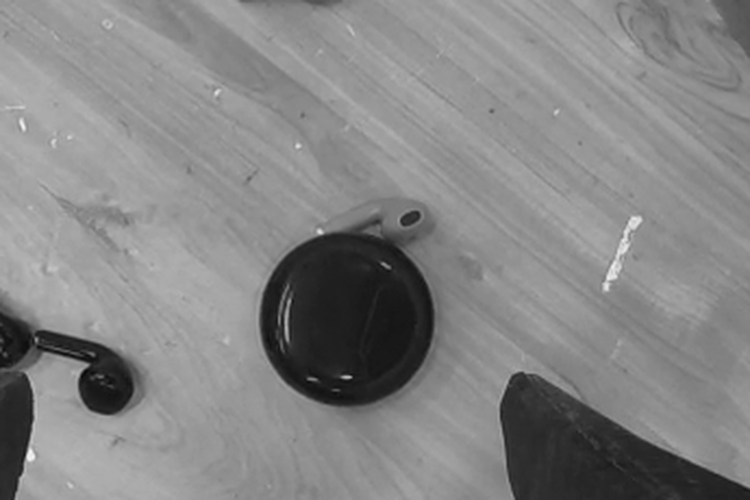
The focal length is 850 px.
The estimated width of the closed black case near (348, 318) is 4.8 centimetres.
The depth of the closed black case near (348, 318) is 23.2 centimetres.
